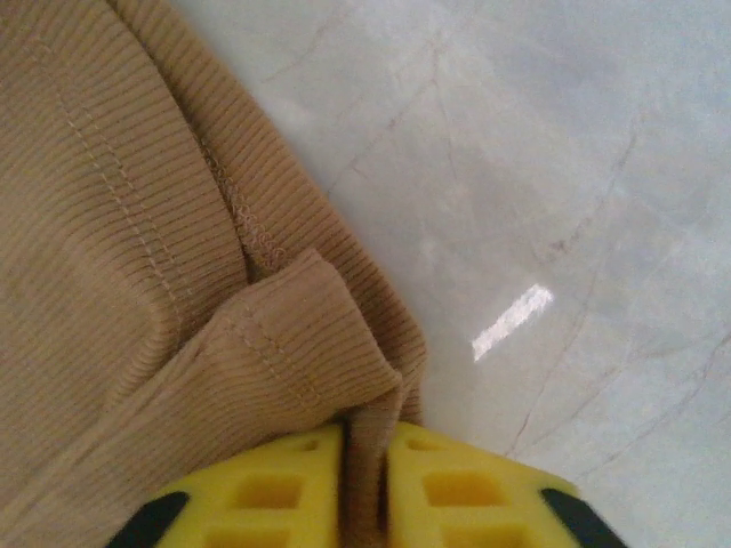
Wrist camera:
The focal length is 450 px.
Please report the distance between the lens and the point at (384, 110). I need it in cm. 7.9
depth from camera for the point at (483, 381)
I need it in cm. 9.0
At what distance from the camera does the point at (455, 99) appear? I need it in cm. 7.9
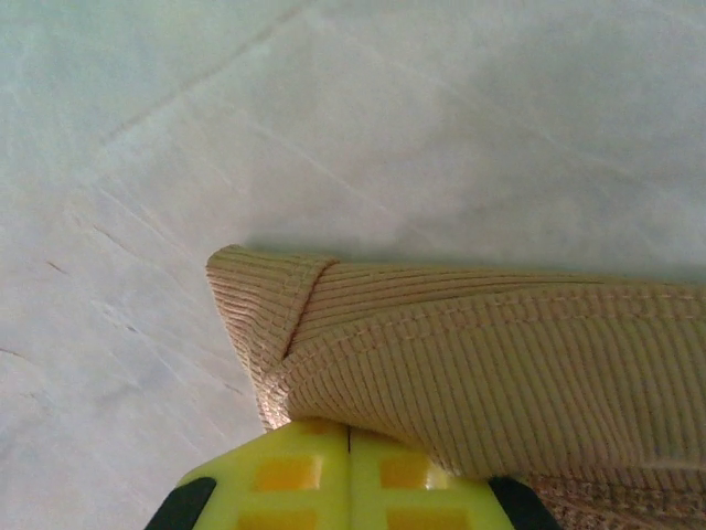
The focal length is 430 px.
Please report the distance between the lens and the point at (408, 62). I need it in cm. 7.3
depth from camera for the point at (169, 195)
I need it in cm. 9.7
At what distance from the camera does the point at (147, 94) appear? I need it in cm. 9.1
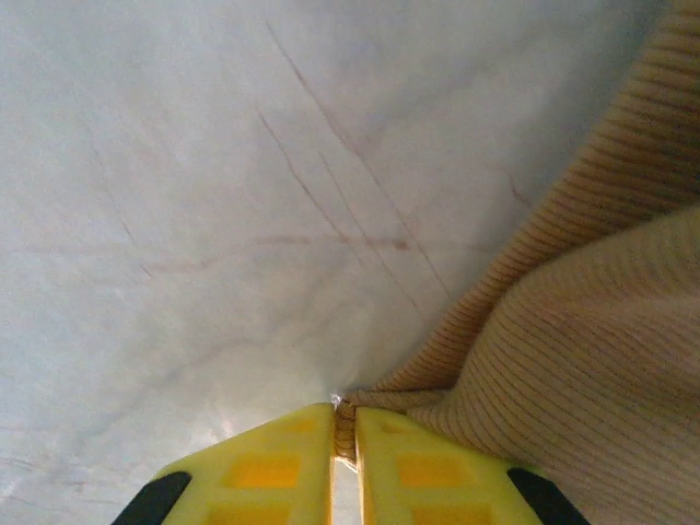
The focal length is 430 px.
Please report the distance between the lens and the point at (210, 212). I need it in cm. 7.0
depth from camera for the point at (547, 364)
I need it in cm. 6.5
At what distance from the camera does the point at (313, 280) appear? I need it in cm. 7.5
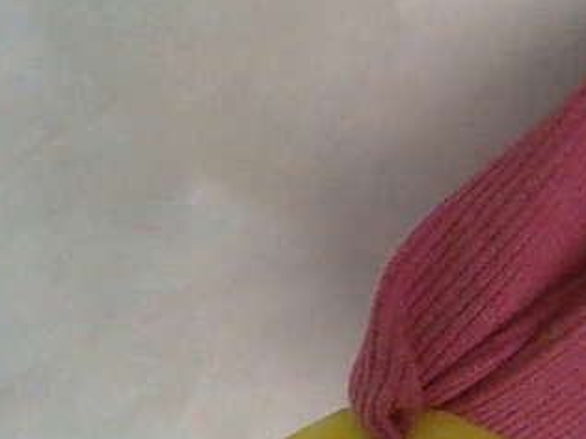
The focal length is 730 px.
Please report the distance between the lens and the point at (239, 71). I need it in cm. 9.4
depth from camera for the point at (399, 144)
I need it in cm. 10.3
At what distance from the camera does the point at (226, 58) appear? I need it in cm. 9.3
